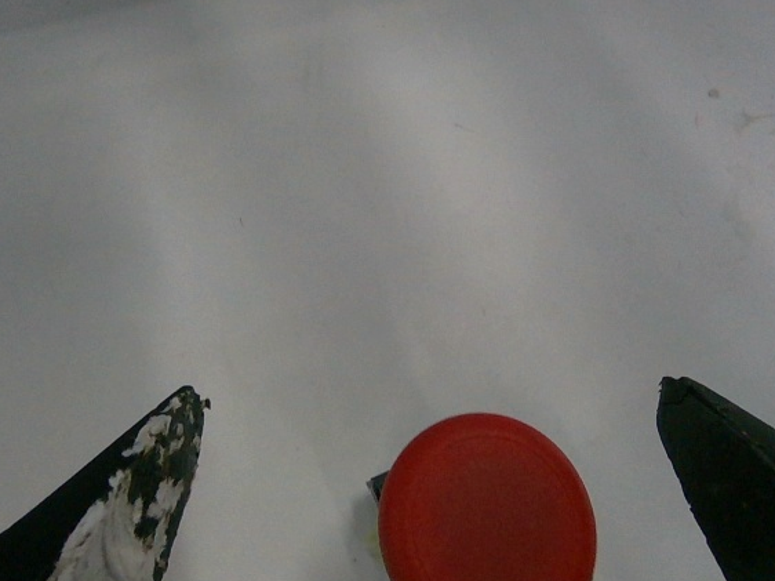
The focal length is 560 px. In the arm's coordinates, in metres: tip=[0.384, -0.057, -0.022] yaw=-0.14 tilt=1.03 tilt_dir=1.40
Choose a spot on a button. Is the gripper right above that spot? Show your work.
Button: pixel (486, 508)
Where the gripper would land: (435, 407)
Offset right in the picture ≈ 0.007 m
Offset up in the picture ≈ -0.017 m
Picture right, in the arm's axes = (cos(yaw), sin(yaw)) = (cos(-0.14), sin(-0.14)) = (0.990, -0.140)
Picture up, in the arm's axes = (-sin(yaw), cos(yaw)) = (0.140, 0.990)
Move = offset right * picture right + offset up * picture up = 0.007 * (0.990, -0.140) + (-0.017) * (0.140, 0.990) = (0.005, -0.018) m
Target = tip + move = (0.384, -0.057) + (0.005, -0.018) = (0.389, -0.075) m
Length of the move = sqrt(0.005^2 + (-0.018)^2) = 0.019 m
Lined up (within 0.02 m)? 0.019 < 0.02, so yes
